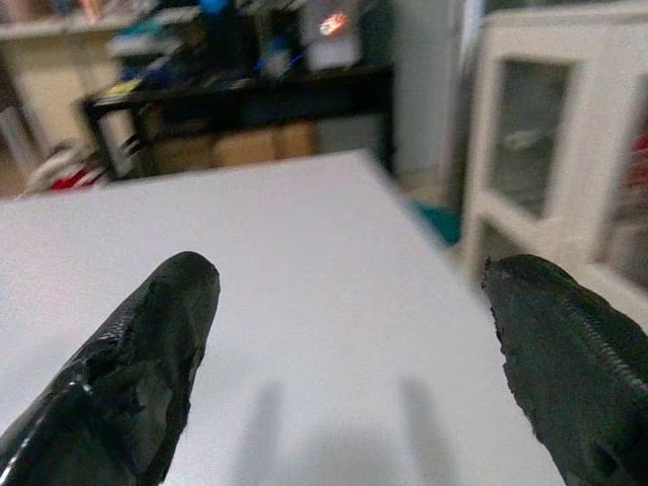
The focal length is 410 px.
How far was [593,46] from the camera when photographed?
60.3 cm

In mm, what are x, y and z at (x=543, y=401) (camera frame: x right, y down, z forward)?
(42, 31, 78)

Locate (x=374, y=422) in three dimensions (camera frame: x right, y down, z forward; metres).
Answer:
(0.028, 0.104, 0.232)

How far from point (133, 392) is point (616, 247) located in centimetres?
77.2

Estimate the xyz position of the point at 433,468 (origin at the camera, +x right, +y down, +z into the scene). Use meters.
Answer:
(0.055, 0.116, 0.207)

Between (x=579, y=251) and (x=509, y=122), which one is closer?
(x=579, y=251)

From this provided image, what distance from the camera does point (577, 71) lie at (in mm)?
638

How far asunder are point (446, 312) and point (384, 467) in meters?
0.131

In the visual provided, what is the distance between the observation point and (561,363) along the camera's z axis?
71 mm

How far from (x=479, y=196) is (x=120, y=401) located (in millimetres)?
979

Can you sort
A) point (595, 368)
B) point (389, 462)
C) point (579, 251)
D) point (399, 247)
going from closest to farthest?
point (595, 368)
point (389, 462)
point (399, 247)
point (579, 251)

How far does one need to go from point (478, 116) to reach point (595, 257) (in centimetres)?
38.5

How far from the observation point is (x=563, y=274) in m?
0.085

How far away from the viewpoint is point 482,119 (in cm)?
89.1

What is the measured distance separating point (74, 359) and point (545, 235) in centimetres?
84.0

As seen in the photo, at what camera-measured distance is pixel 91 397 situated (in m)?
0.057

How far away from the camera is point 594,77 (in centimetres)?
61.1

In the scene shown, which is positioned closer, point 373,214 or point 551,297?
point 551,297

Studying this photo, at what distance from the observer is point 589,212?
0.663m

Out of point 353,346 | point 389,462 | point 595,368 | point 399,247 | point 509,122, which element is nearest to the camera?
point 595,368

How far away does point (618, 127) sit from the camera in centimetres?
58.8

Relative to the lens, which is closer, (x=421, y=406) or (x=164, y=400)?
(x=164, y=400)
